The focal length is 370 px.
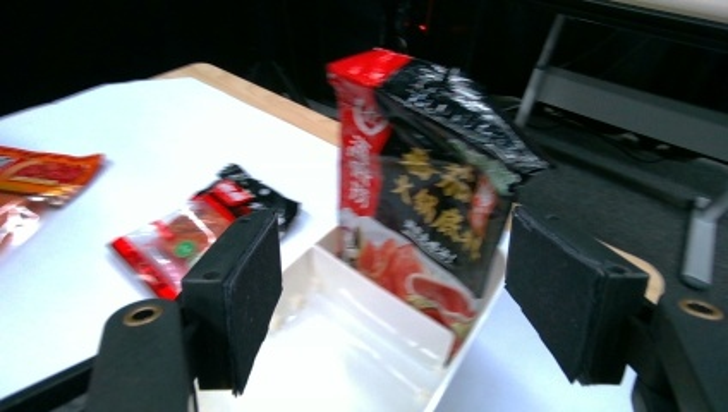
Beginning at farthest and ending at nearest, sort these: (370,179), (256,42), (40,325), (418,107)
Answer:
(256,42) > (40,325) > (370,179) > (418,107)

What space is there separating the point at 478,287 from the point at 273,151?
1.152ft

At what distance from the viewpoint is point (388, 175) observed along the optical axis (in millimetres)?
241

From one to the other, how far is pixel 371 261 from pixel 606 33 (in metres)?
1.851

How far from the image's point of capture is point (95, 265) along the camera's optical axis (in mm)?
341

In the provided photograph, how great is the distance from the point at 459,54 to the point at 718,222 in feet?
4.206

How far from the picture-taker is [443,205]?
0.214 meters

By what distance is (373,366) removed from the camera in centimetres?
28.4

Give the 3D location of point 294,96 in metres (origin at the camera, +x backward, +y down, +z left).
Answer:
(-1.670, -0.488, 0.308)

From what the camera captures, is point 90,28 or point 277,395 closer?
point 277,395

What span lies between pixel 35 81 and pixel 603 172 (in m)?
2.092

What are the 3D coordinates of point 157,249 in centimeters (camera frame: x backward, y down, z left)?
(-33.8, 4.0, 18.8)

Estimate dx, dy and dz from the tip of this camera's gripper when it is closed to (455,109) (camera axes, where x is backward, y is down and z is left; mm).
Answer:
(-63, -52, -35)

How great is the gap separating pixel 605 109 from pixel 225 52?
60.27 inches

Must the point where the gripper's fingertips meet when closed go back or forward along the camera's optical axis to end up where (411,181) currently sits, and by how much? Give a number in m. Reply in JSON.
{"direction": "forward", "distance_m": 0.115}

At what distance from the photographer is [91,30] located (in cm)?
109.8

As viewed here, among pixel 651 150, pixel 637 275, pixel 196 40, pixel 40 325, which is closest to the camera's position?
pixel 637 275

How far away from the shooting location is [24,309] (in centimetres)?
30.4

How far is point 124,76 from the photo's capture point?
1.230m

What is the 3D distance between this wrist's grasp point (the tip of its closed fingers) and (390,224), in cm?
14.3

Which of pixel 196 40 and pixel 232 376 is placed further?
pixel 196 40

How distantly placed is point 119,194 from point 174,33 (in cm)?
115.1

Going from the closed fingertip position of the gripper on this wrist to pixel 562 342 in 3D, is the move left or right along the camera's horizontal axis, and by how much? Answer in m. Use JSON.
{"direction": "right", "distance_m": 0.033}

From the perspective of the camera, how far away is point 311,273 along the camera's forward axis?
31.4cm

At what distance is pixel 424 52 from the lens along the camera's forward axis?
6.652 feet

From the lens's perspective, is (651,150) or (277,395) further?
(651,150)

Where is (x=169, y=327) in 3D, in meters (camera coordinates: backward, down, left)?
(-0.060, 0.020, 0.031)
